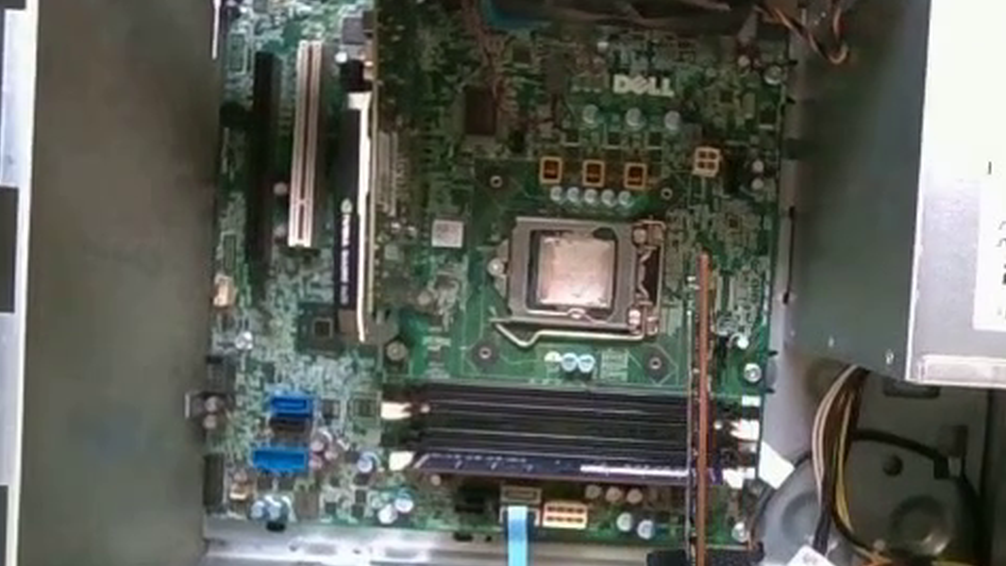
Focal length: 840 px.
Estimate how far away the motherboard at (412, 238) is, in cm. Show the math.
Real size ≈ 24.4 cm
Opposite edges: (217, 222), (773, 268)
Size in pixels = √((773 − 217)² + (268 − 222)²) = 558 px
Distance from the camera = focal length × real size ÷ size in pixels = 840 × 24.4 ÷ 558 = 36.7 cm
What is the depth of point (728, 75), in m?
0.37
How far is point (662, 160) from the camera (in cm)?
37.0
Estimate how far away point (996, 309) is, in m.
0.23
